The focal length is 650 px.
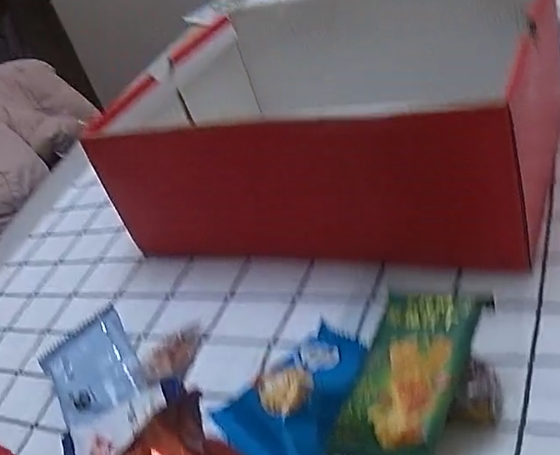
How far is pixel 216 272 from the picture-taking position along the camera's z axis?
1.406 ft

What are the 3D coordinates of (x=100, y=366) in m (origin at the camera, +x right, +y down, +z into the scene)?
(-0.106, 0.078, 0.364)

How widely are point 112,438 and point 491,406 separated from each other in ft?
0.622

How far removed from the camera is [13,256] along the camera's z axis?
563 millimetres

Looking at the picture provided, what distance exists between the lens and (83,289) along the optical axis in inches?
18.65

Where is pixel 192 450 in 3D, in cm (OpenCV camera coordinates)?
(-3.7, 9.1, 25.5)

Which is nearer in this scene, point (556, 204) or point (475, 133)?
point (475, 133)

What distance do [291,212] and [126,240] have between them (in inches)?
7.17

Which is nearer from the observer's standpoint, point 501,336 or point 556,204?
point 501,336

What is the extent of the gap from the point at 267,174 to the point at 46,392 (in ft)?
0.650

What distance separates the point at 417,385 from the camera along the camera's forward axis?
25.2 centimetres

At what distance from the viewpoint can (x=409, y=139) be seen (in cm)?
30.7

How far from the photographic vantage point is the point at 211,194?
0.397 meters

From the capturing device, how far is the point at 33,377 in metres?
0.408

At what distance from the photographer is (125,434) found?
1.028 ft

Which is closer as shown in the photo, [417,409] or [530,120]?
[417,409]

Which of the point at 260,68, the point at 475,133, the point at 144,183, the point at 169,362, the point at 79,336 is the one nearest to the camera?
the point at 475,133

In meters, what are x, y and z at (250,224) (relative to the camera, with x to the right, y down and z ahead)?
(-0.019, -0.002, 0.403)

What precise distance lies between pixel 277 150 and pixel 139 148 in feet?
0.323

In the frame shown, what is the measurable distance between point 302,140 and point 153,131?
9.7cm

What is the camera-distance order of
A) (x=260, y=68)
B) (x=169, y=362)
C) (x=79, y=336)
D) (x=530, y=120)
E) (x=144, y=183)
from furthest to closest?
(x=260, y=68), (x=144, y=183), (x=79, y=336), (x=169, y=362), (x=530, y=120)

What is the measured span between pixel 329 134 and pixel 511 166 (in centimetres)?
9.0

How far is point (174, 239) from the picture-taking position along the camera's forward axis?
1.470ft
